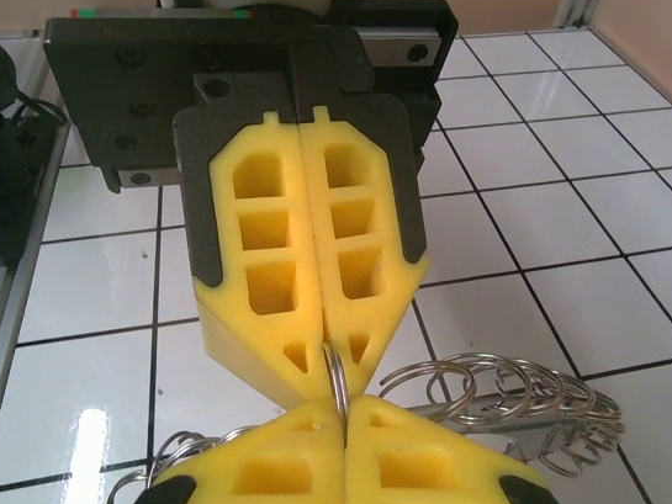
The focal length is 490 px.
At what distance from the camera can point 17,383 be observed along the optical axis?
0.332 m

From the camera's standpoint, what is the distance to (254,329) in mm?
96

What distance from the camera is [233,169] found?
10.3 cm

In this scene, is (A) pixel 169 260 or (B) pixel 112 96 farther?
(A) pixel 169 260

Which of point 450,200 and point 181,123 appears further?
point 450,200

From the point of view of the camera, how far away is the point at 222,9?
0.404 feet

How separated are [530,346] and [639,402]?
3.13 inches

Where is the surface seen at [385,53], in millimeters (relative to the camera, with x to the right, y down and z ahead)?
(14, -56, 136)

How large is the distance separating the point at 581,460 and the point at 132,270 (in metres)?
0.355

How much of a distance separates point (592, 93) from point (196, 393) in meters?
0.570

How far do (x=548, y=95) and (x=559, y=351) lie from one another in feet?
1.177

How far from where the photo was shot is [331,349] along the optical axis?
9.8cm

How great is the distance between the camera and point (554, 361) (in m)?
0.359

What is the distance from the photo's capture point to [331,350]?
9.8cm

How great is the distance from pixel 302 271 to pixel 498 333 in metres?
0.308

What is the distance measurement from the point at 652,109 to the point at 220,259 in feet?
2.137

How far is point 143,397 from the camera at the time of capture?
0.330 meters

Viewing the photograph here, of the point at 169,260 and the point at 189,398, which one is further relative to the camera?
the point at 169,260

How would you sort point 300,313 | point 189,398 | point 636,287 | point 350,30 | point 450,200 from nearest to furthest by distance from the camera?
1. point 300,313
2. point 350,30
3. point 189,398
4. point 636,287
5. point 450,200

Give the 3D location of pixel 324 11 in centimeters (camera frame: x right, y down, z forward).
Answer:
(-0.3, -6.6, 13.2)

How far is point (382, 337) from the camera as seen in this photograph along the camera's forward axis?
0.336ft

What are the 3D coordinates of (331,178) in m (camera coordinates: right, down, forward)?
(-0.001, -0.017, 0.115)

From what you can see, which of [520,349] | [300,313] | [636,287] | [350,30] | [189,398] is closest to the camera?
[300,313]
